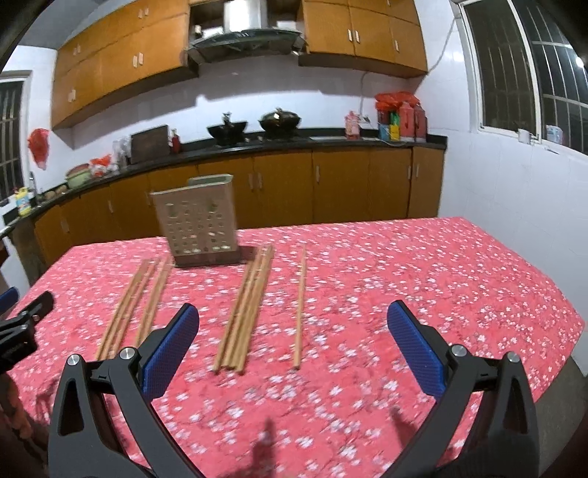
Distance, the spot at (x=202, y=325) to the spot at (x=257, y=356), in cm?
About 8.8 cm
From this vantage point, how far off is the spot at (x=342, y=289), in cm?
About 30.8 cm
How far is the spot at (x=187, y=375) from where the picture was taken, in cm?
About 18.6 cm
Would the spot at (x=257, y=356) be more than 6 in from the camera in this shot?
Yes
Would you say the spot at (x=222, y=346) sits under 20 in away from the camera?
Yes
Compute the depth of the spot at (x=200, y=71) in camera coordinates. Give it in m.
About 1.468 m
